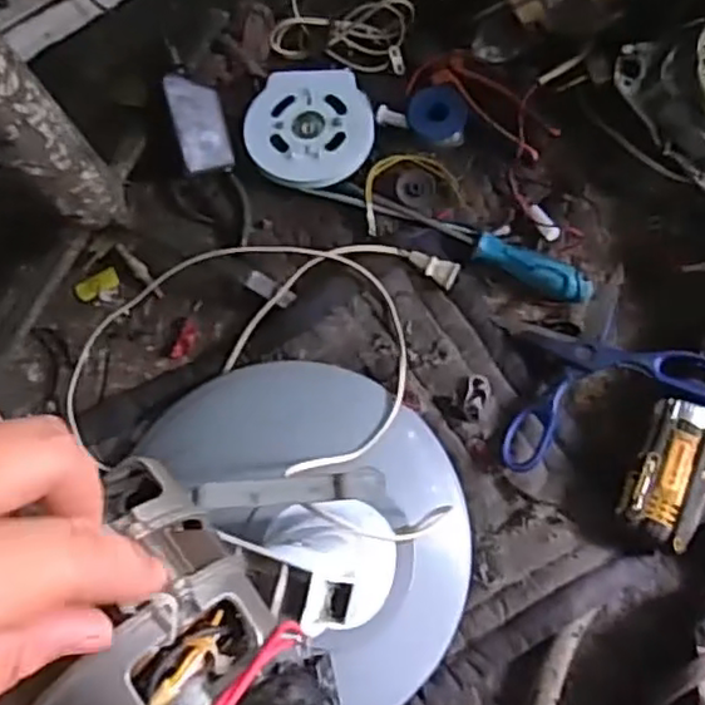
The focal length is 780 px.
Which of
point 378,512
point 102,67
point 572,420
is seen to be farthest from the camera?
point 102,67

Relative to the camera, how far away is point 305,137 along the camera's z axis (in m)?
0.718

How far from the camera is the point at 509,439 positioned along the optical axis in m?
0.663

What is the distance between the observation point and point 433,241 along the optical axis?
0.703 metres

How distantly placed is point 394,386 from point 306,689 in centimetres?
45.3

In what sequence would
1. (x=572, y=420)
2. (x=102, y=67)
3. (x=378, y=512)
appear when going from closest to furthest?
(x=378, y=512)
(x=572, y=420)
(x=102, y=67)

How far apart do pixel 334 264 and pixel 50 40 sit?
1.175 feet

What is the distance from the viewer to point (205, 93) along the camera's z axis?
2.283 ft

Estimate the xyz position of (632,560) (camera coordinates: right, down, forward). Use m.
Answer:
(0.227, 0.167, 0.636)

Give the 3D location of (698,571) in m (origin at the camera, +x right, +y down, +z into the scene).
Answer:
(0.281, 0.176, 0.635)

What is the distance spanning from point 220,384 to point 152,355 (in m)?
0.072

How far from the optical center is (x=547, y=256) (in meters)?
0.696

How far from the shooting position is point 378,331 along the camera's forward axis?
68.6cm

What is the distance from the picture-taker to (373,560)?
0.599 meters

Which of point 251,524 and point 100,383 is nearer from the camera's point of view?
point 251,524

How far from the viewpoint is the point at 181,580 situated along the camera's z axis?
23.2 centimetres

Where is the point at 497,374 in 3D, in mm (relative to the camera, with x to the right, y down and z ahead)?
(128, 18, 682)

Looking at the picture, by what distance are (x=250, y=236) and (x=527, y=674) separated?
440 mm

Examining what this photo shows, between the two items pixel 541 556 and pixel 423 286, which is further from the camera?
pixel 423 286

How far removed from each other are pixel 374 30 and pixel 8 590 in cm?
68.1

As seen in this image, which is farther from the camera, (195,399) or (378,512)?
(195,399)

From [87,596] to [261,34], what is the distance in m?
0.662

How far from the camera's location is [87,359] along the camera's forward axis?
0.712m
